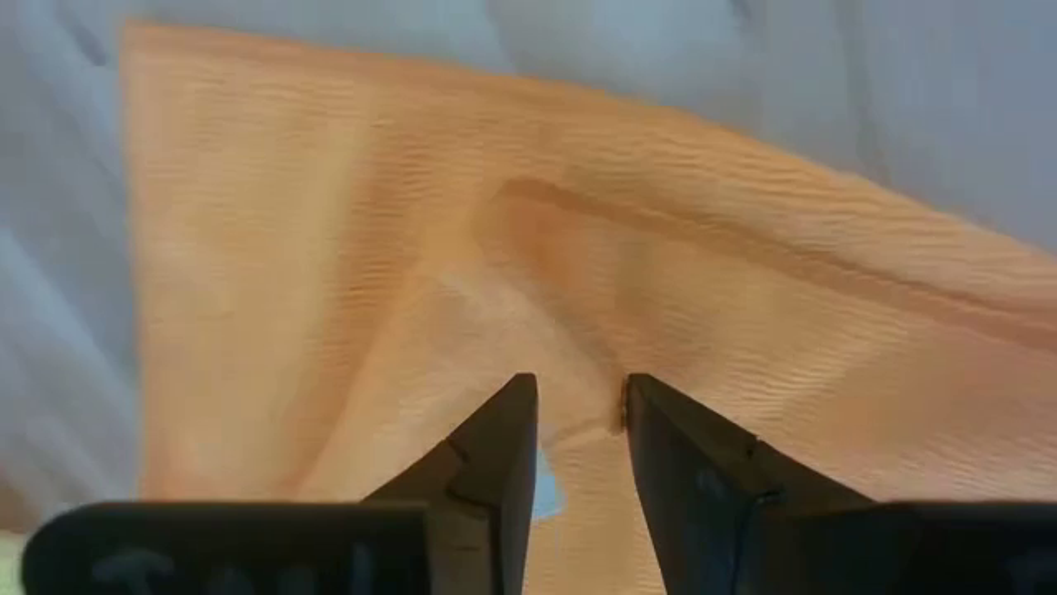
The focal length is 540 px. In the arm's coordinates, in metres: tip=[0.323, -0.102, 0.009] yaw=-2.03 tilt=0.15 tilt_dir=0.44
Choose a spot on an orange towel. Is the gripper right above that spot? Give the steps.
Orange towel: at (577, 357)
Spot straight below the gripper: (583, 361)
Gap right in the picture ~ -0.001 m
Gap up in the picture ~ 0.000 m
Picture right, in the arm's axes = (cos(yaw), sin(yaw)) = (cos(-2.03), sin(-2.03)) = (-0.443, -0.896)
Picture up, in the arm's axes = (-sin(yaw), cos(yaw)) = (0.896, -0.443)
Move = gap right * picture right + gap up * picture up = -0.001 * (-0.443, -0.896) + 0.000 * (0.896, -0.443) = (0.000, 0.001) m
Target = tip + move = (0.323, -0.102) + (0.000, 0.001) = (0.323, -0.101) m
Length of the move = sqrt(0.000**2 + 0.001**2) = 0.001 m
Lined up (within 0.02 m)? 0.001 < 0.02, so yes
